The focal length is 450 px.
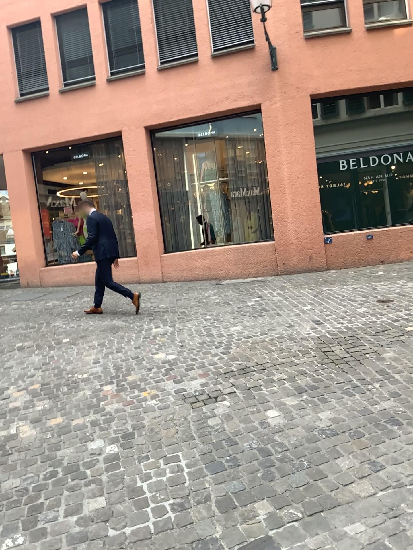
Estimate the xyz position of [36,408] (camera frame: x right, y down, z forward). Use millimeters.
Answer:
(-1329, 1097, 3578)

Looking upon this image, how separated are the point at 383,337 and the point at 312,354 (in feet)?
2.60

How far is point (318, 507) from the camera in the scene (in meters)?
2.14

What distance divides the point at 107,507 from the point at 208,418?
98 centimetres

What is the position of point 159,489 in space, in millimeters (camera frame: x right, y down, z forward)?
(-243, 1158, 2381)

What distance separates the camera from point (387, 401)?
304cm

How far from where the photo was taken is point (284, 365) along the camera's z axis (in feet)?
12.9

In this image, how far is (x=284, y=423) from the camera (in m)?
2.91

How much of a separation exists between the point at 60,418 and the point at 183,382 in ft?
3.28

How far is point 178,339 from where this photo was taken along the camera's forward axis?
4961 millimetres

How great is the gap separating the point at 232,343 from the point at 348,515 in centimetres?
265

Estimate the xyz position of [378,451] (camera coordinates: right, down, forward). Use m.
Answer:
(0.95, 1.00, 2.50)

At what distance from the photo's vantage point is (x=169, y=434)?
2.95 metres

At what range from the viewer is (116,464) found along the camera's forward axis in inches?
105

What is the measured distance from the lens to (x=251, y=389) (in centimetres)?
351

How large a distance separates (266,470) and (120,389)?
168 centimetres

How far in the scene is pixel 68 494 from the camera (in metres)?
2.42
